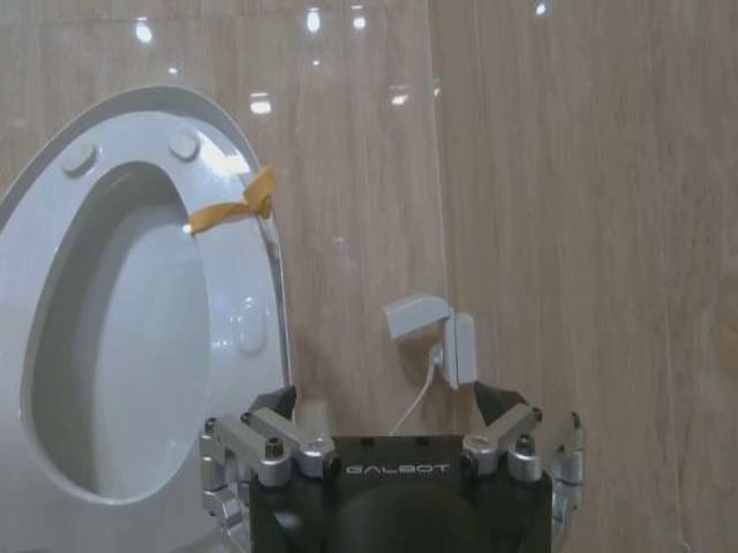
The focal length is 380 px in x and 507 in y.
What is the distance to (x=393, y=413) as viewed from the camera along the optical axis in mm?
742

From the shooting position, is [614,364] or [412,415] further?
[412,415]

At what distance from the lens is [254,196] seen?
1.459 ft

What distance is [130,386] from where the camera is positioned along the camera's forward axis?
18.49 inches

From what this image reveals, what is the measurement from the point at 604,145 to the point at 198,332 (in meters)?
0.487

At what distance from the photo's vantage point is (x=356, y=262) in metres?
0.754

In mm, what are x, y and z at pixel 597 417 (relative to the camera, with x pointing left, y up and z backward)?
(-228, -105, -371)

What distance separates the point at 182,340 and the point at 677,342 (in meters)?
0.521

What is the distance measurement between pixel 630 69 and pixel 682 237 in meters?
0.115

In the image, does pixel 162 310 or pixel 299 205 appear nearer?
pixel 162 310

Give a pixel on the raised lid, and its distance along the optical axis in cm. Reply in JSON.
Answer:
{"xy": [127, 346], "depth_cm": 47.6}

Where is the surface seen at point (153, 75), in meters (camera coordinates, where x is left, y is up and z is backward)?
(0.458, 0.321, -0.770)

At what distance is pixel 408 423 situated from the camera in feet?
2.362

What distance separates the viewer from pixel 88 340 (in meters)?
0.461

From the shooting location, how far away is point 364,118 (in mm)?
777

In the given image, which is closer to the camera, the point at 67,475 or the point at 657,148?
the point at 657,148

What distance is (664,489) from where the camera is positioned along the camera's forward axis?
0.294 meters

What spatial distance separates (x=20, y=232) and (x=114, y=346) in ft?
0.474
